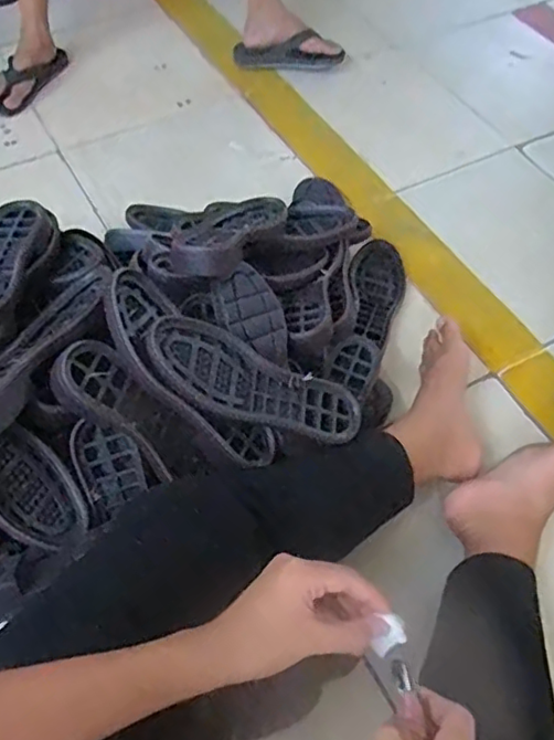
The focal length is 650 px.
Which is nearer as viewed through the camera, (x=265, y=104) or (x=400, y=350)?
(x=400, y=350)

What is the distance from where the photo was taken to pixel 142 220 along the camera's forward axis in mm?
1093

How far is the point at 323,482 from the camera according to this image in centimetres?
74.8

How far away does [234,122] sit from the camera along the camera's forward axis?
1275 millimetres

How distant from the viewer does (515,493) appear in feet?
2.703

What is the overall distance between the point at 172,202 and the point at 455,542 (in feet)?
2.534

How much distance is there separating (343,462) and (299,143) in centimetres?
78.0

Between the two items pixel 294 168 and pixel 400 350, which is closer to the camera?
pixel 400 350

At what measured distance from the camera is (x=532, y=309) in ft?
3.436

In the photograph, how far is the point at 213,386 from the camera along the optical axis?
0.724 meters

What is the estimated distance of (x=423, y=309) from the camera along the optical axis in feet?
3.381

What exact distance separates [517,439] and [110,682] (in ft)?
2.285

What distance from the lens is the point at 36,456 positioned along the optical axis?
70.3cm

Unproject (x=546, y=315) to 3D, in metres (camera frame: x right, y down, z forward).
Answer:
(0.427, -0.086, 1.044)

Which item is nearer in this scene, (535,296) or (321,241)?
(321,241)

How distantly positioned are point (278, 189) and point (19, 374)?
2.320 feet

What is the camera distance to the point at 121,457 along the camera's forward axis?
729 millimetres

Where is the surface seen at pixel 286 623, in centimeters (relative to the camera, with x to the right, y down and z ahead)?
(0.6, 17.7, 44.9)

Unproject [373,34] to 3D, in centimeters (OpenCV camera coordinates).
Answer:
(21.5, -75.0, 147.4)

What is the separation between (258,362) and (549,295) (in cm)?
56.8

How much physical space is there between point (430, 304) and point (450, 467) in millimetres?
301

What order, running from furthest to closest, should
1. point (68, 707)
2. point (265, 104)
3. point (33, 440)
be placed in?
point (265, 104)
point (33, 440)
point (68, 707)

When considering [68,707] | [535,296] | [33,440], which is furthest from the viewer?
[535,296]
